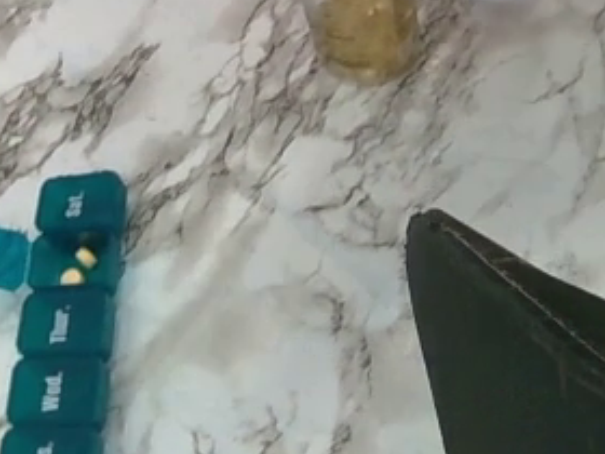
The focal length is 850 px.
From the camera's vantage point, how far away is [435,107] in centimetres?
39.8

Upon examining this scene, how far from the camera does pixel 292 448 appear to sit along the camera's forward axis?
34.3cm

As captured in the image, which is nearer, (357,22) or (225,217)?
(357,22)

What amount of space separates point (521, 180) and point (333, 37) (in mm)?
102

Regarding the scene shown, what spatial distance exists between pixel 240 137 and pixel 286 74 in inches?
1.62

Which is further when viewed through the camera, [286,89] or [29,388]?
[286,89]

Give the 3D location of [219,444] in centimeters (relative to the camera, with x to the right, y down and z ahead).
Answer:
(-3.4, 8.6, 34.8)

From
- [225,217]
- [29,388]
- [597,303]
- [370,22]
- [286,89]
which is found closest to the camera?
[597,303]

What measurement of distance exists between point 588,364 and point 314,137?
1.056 ft

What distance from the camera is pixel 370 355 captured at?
35.4 cm

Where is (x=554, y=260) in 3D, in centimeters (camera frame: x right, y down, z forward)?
(10.0, 1.2, 35.8)

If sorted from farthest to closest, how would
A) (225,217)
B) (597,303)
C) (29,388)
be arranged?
(225,217)
(29,388)
(597,303)

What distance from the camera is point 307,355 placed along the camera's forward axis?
358 millimetres

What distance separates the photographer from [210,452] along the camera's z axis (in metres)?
0.347

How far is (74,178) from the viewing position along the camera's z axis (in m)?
0.386

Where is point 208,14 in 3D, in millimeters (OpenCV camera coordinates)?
(-51, -115, 448)

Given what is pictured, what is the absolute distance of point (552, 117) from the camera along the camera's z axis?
0.385 m

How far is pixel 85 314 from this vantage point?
35.7cm

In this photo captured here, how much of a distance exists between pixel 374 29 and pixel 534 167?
0.091 m

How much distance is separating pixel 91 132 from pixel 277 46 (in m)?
0.106

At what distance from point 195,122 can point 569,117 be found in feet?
0.569

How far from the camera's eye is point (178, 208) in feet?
1.305

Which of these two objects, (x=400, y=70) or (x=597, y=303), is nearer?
(x=597, y=303)
